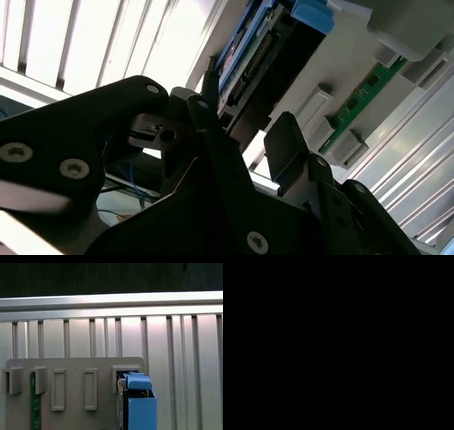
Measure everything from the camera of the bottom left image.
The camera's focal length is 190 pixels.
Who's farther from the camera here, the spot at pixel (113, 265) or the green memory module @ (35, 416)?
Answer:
spot at pixel (113, 265)
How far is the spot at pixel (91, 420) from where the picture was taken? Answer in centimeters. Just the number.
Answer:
28.0
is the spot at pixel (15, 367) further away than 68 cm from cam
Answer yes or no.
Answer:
no
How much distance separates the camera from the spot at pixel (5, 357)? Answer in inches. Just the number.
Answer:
11.8
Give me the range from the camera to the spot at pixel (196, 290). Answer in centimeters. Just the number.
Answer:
113.0
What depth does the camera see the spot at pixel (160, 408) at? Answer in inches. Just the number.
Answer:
11.3
